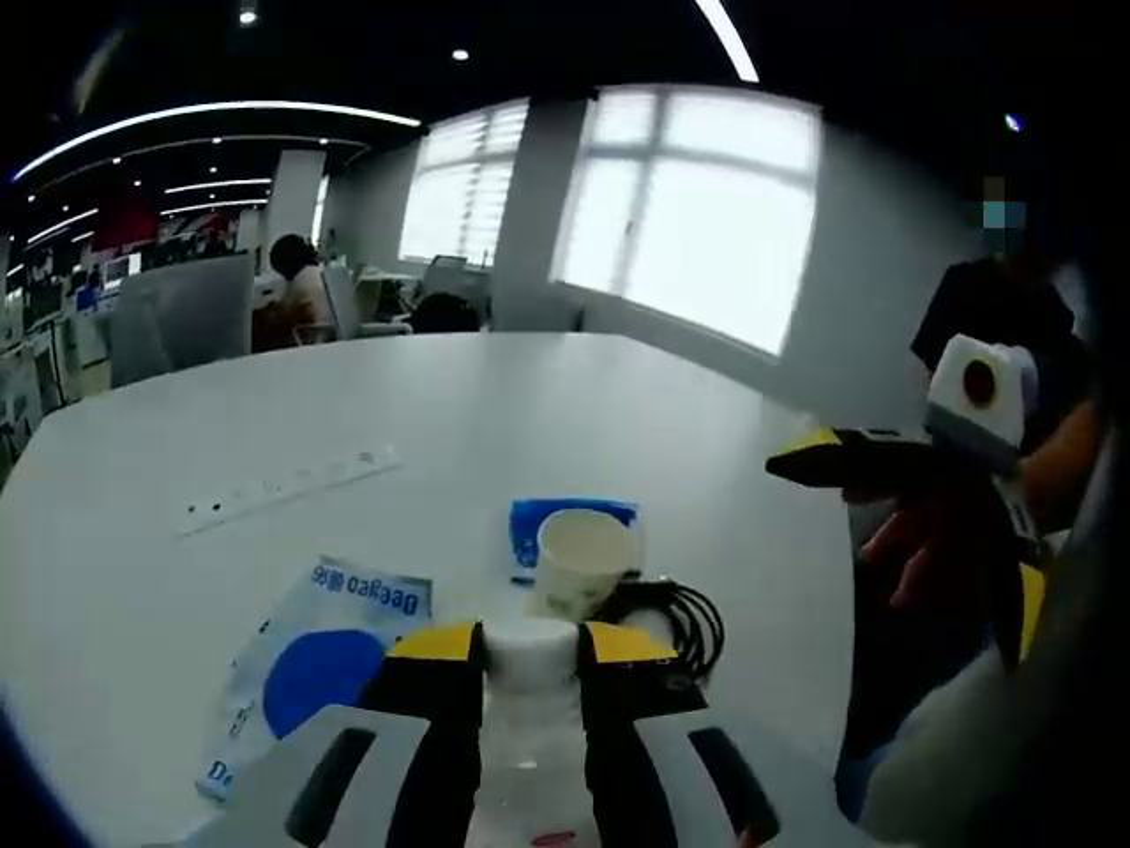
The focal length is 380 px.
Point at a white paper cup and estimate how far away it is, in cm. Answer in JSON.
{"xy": [587, 548], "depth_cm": 26.3}
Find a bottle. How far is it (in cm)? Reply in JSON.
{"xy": [527, 670], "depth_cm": 9.1}
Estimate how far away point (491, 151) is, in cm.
277.5
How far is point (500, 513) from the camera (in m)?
0.38
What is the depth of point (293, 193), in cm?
325.8
